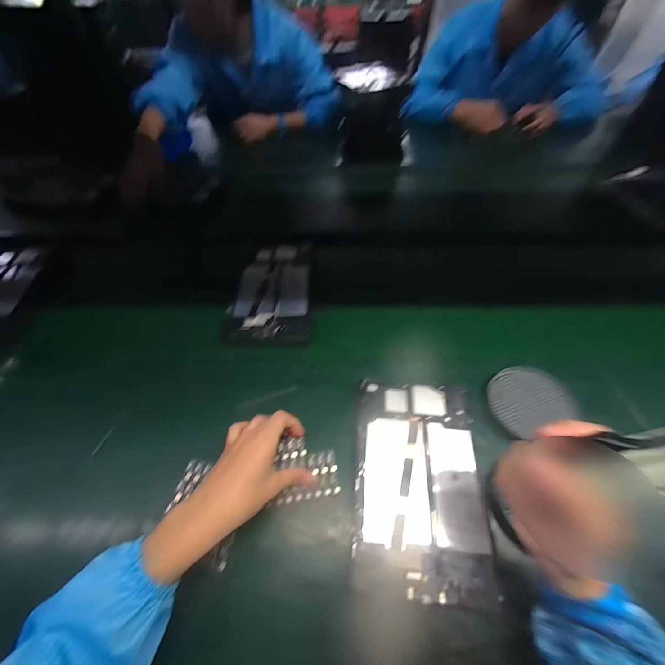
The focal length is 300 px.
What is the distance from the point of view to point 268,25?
2.846 feet

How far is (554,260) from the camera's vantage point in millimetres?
1293

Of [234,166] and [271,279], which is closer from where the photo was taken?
[271,279]

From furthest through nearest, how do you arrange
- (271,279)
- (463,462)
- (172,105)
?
(172,105), (271,279), (463,462)

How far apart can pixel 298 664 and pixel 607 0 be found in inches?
111.66

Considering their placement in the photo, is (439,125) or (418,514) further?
(439,125)

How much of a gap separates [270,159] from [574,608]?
121.4 centimetres

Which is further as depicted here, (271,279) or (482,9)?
(482,9)

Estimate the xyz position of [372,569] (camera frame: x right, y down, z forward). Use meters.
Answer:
(0.042, 0.250, 0.315)

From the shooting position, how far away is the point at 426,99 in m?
1.099

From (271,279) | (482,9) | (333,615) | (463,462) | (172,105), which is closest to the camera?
(333,615)

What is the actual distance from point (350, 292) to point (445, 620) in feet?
1.703

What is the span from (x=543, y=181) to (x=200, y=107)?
141.7cm

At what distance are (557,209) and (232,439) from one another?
1576 millimetres

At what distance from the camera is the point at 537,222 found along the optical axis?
1.369 m

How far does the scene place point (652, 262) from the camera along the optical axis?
1.014 metres

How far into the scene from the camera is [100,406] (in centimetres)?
73.7

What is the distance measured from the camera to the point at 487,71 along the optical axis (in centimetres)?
101.6

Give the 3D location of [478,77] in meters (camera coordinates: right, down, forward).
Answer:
(0.501, -0.876, 1.023)

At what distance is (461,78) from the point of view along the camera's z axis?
103.8 centimetres

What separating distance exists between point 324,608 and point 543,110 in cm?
138.4

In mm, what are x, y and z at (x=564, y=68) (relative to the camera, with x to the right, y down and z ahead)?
(769, -875, 988)

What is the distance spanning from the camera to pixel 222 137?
1064 mm
